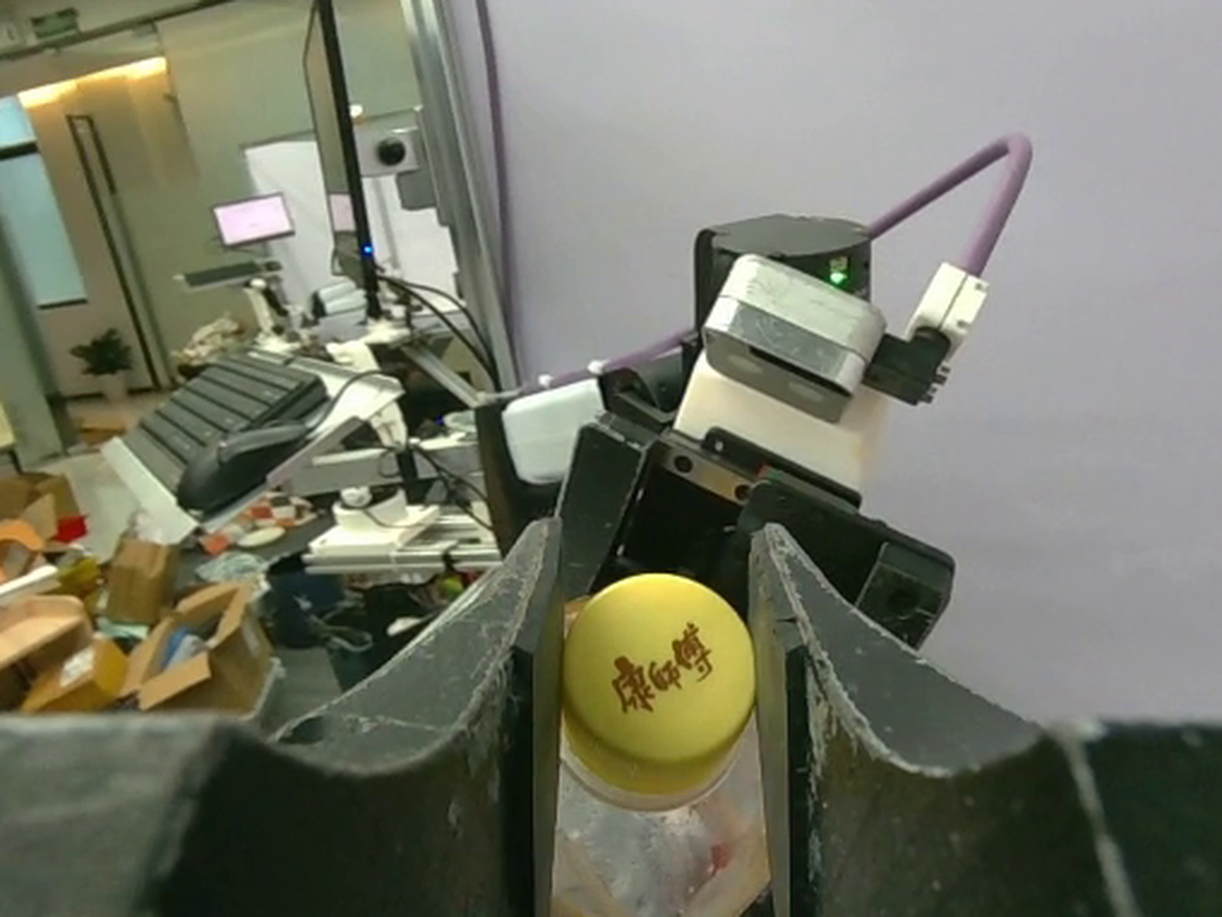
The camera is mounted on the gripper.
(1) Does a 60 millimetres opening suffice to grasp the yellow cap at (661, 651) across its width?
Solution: yes
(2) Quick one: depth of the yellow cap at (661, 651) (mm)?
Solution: It's about 136 millimetres away.
